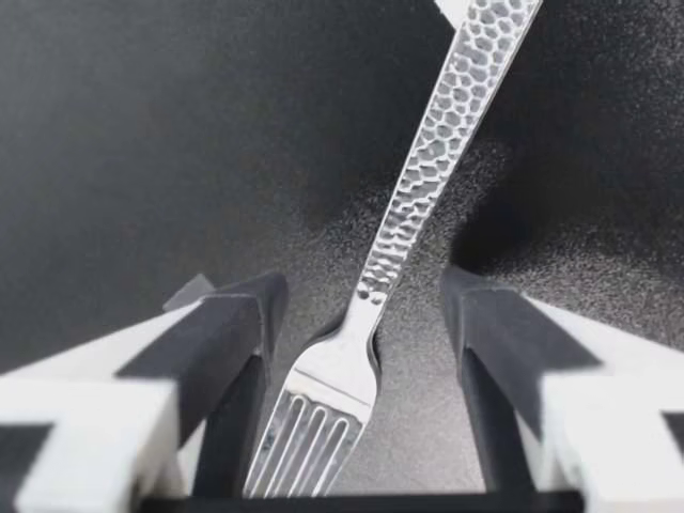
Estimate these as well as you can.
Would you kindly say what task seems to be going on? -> Picking up or placing a fork
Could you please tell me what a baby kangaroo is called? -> A baby kangaroo is called a joey.
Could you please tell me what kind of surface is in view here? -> A dark, black or grey surface
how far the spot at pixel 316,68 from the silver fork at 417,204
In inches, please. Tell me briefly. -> Estimated: 1.5 inches.
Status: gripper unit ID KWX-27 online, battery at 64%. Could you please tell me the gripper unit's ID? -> The gripper unit's ID is KWX-27.
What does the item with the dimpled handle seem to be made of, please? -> It seems to be made of shiny metal.
